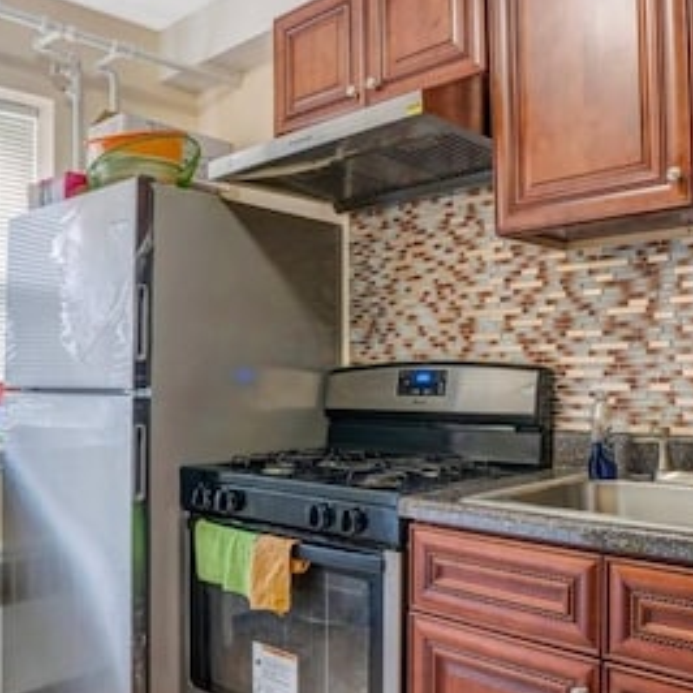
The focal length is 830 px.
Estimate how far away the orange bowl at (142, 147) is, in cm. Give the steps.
Edge pixels: (89, 143), (195, 143)
Physical size: about 31.5 cm
Size in pixels = 195 - 89 = 106 px
Distance from the camera = focal length * physical size / size in pixels = 830 * 31.5 / 106 = 246.7 cm
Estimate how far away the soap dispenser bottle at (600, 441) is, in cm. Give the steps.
Edge pixels: (603, 393), (602, 480)
Physical size: about 21.6 cm
Size in pixels = sqrt((603 - 602)^2 + (480 - 393)^2) = 87 px
Distance from the camera = focal length * physical size / size in pixels = 830 * 21.6 / 87 = 206.1 cm
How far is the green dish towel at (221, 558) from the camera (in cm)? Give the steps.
Edge pixels: (226, 524), (226, 591)
Physical size: about 16.8 cm
Size in pixels = 591 - 524 = 67 px
Distance from the camera = focal length * physical size / size in pixels = 830 * 16.8 / 67 = 208.1 cm
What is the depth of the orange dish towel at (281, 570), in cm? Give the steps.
Edge pixels: (277, 535), (277, 615)
Physical size: about 18.5 cm
Size in pixels = 615 - 535 = 80 px
Distance from the camera = focal length * physical size / size in pixels = 830 * 18.5 / 80 = 191.9 cm
